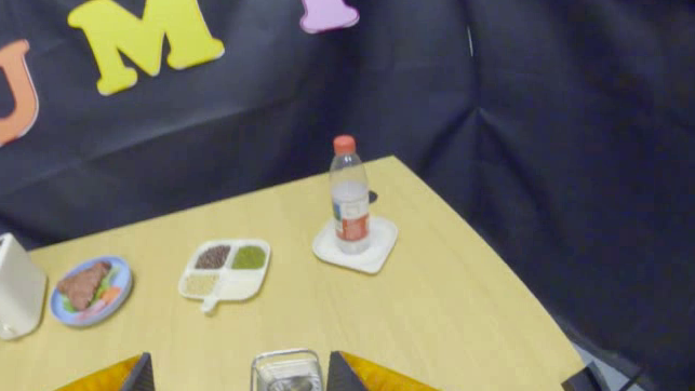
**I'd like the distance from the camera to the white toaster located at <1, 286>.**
approximately 38.2 cm

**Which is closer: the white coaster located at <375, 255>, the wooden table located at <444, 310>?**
the wooden table

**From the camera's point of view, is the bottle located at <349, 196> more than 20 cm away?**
yes

